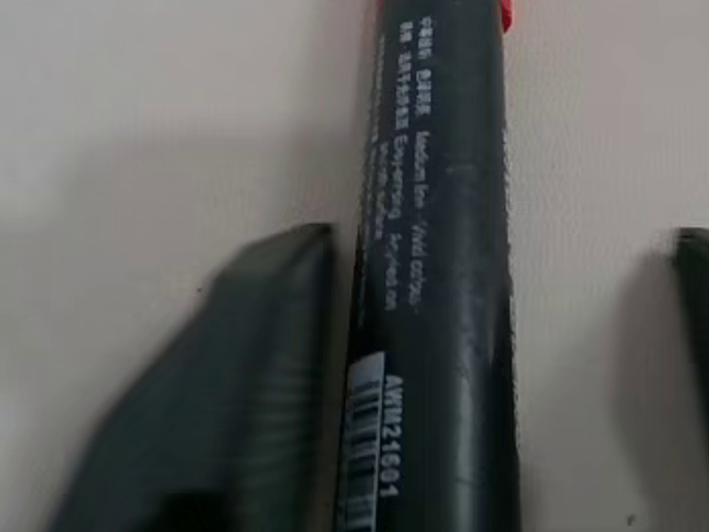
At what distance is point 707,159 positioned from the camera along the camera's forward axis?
104 millimetres

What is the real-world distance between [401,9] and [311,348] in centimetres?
4.6

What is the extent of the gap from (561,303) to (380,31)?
0.141 feet

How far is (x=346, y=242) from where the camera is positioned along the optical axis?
107 mm

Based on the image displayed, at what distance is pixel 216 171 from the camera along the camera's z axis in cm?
11.4

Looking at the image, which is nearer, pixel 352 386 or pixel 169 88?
pixel 352 386

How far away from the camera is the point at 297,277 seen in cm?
8.3

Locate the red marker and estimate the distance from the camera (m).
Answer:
[433,303], 0.083 m

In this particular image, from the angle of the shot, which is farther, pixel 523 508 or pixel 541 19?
pixel 541 19

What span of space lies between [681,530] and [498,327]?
2.9 centimetres

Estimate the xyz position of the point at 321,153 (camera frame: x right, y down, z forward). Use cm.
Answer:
(-0.4, -1.6, 11.3)

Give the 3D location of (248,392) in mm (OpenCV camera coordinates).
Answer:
(-8, 10, 68)

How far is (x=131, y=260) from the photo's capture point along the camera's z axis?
109 millimetres

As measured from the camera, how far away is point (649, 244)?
0.10 m

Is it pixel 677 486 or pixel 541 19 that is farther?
pixel 541 19

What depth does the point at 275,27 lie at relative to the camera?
0.12 metres

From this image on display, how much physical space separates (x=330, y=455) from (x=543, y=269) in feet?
0.11

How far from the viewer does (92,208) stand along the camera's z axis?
0.371 ft
